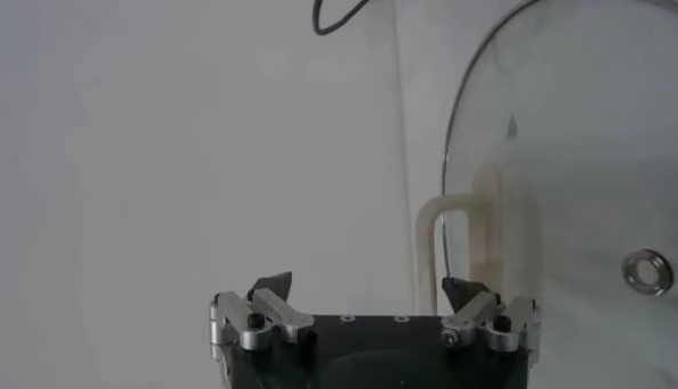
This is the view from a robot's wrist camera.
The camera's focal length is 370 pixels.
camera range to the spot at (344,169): 48.0 centimetres
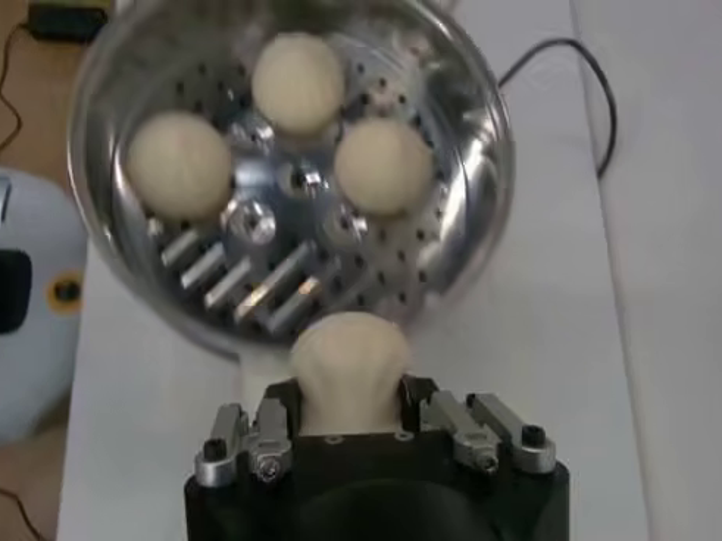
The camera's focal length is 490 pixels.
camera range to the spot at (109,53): 31.2 centimetres
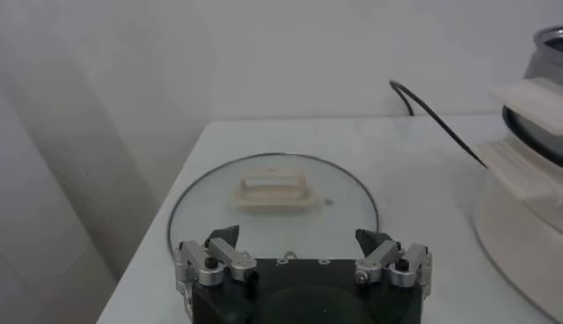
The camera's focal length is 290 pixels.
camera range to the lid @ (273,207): 39.8 centimetres
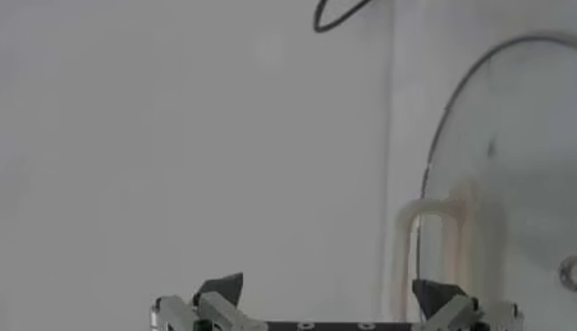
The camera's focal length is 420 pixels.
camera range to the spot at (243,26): 53.0 centimetres
